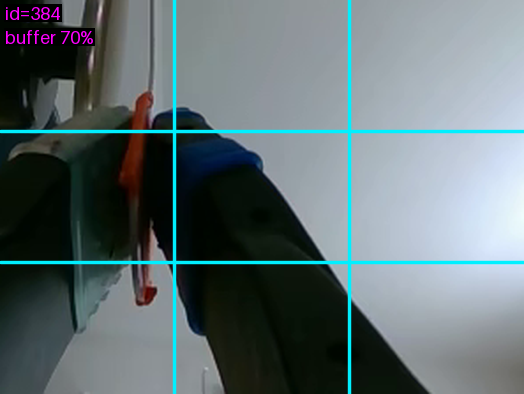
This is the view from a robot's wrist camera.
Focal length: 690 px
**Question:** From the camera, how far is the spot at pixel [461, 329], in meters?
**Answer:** 2.58 m

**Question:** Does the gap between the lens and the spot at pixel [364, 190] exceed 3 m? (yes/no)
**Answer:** no

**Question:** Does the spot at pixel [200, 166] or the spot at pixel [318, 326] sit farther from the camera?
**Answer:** the spot at pixel [200, 166]

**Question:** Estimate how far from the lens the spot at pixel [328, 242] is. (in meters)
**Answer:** 2.02 m

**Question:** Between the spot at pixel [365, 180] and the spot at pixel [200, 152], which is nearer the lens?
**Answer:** the spot at pixel [200, 152]

